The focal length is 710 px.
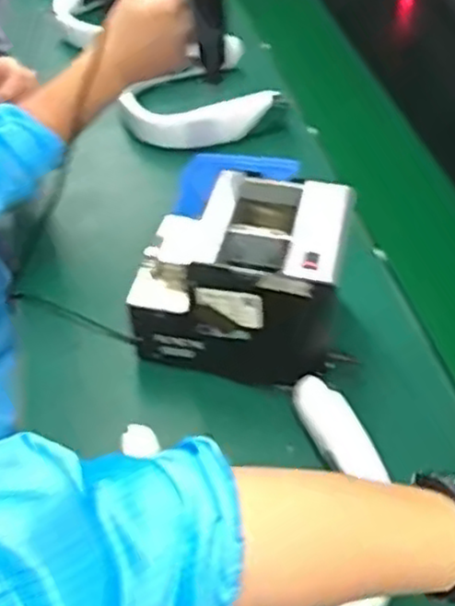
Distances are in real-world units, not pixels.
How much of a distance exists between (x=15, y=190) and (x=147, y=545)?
0.465m

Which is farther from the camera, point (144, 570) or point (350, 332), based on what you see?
point (350, 332)

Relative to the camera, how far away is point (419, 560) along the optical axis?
0.398m

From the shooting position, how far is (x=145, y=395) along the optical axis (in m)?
0.726

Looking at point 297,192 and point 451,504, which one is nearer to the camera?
point 451,504

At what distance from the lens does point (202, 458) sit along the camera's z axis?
38.3cm

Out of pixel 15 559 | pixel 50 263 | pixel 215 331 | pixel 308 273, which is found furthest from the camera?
pixel 50 263

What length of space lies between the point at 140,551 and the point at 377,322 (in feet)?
1.838

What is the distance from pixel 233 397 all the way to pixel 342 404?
4.64 inches

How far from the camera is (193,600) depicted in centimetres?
34.4

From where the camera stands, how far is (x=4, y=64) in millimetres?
754

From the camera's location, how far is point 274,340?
25.10 inches

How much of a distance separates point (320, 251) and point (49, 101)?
13.34 inches

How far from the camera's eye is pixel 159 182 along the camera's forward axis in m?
0.923

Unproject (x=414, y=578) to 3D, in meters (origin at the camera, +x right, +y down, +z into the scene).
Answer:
(0.105, 0.154, 0.404)

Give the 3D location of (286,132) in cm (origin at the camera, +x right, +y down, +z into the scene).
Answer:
(8.2, -23.3, 95.9)

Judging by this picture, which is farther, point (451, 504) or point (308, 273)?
point (308, 273)

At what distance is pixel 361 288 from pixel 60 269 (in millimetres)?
346

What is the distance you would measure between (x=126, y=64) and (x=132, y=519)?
0.522 metres

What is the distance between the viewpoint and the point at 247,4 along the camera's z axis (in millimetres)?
1229

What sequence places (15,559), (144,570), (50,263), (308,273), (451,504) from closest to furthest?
(15,559) → (144,570) → (451,504) → (308,273) → (50,263)

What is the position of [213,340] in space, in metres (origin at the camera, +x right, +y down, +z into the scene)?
(-0.012, 0.033, 0.645)

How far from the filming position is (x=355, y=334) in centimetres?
85.3
